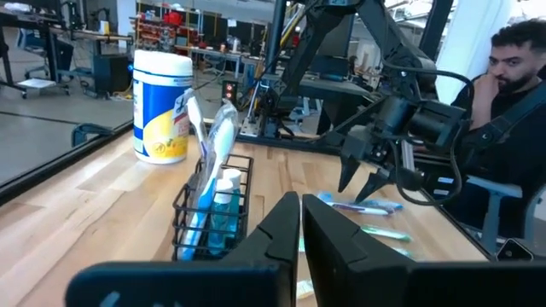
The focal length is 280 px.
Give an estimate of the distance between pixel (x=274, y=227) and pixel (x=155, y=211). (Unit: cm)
37.1 cm
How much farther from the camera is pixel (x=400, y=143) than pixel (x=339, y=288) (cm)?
39.6 cm
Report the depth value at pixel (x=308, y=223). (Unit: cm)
9.2 cm
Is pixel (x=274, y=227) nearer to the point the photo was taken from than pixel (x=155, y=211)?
yep
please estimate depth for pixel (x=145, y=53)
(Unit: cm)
47.9 cm
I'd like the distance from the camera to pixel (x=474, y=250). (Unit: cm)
43.9 cm
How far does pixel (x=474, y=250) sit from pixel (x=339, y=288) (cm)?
49.8 cm
